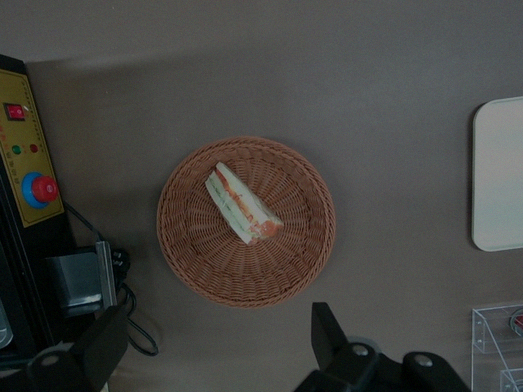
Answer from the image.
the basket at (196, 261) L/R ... Left.
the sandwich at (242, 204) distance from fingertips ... 30.3 cm.
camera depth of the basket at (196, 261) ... 56.7 cm.
